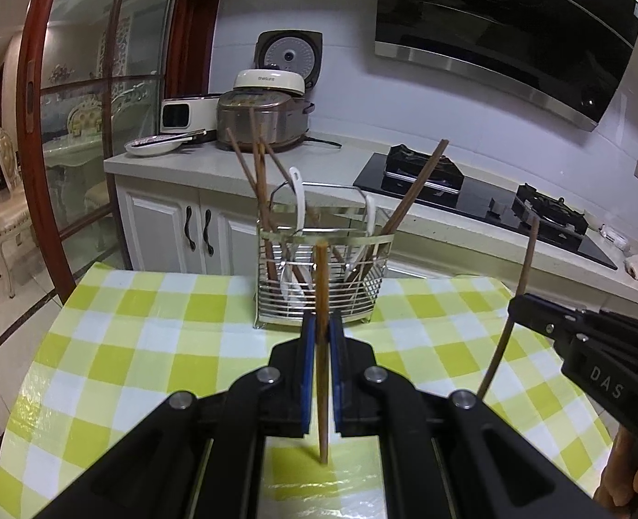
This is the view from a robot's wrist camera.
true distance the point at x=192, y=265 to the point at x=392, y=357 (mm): 657
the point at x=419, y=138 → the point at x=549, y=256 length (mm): 679
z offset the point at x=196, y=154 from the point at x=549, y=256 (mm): 280
